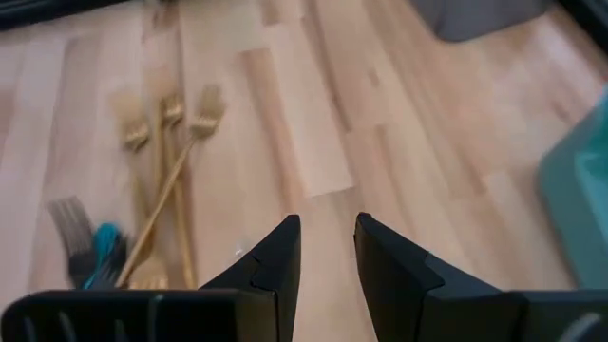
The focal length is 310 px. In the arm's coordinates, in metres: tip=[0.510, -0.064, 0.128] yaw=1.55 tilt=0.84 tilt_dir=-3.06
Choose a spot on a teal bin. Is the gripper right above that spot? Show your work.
Teal bin: at (573, 171)
Spot straight below the gripper: (337, 278)
Error right in the image ~ 0.151 m
Error up in the image ~ 0.055 m
Image right, in the arm's axes = (cos(yaw), sin(yaw)) = (cos(1.55), sin(1.55)) = (0.021, 1.000)
Image up, in the arm's axes = (-sin(yaw), cos(yaw)) = (-1.000, 0.021)
Move = error right * image right + error up * image up = 0.151 * (0.021, 1.000) + 0.055 * (-1.000, 0.021) = (-0.052, 0.152) m
New position = tip + move = (0.510, -0.064) + (-0.052, 0.152) = (0.458, 0.088) m
Length of the move = sqrt((-0.052)**2 + 0.152**2) = 0.161 m
Lined up (within 0.02 m)? 0.161 >= 0.02, so no
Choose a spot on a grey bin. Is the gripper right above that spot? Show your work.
Grey bin: at (461, 19)
Spot straight below the gripper: (337, 278)
Error right in the image ~ 0.129 m
Error up in the image ~ 0.231 m
Image right, in the arm's axes = (cos(yaw), sin(yaw)) = (cos(1.55), sin(1.55)) = (0.021, 1.000)
Image up, in the arm's axes = (-sin(yaw), cos(yaw)) = (-1.000, 0.021)
Move = error right * image right + error up * image up = 0.129 * (0.021, 1.000) + 0.231 * (-1.000, 0.021) = (-0.228, 0.134) m
New position = tip + move = (0.510, -0.064) + (-0.228, 0.134) = (0.282, 0.070) m
Length of the move = sqrt((-0.228)**2 + 0.134**2) = 0.264 m
Lined up (within 0.02 m)? 0.264 >= 0.02, so no
